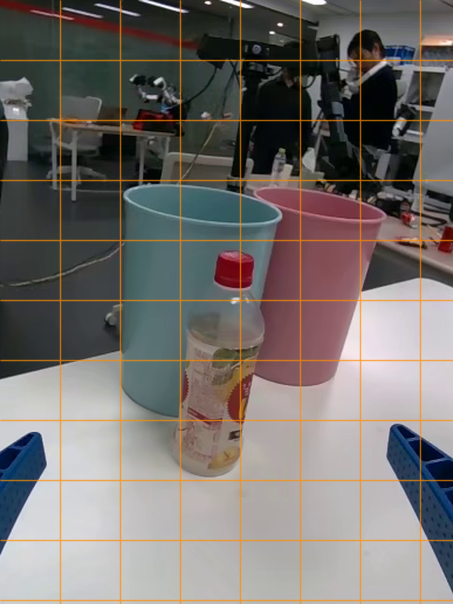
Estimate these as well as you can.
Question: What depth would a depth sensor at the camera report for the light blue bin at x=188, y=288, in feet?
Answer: 1.4 feet

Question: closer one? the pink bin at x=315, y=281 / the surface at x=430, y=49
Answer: the pink bin at x=315, y=281

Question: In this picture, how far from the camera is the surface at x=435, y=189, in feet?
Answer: 21.0 feet

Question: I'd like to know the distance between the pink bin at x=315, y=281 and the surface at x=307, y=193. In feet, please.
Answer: 0.6 feet

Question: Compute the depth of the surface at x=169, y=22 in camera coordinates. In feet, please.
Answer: 22.5 feet

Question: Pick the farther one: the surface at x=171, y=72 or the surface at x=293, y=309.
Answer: the surface at x=171, y=72

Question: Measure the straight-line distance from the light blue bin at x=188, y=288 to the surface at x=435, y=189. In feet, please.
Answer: 22.4 feet

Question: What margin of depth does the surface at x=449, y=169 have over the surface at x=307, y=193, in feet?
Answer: 18.2 feet

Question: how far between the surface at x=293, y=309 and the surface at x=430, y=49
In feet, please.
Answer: 25.3 feet

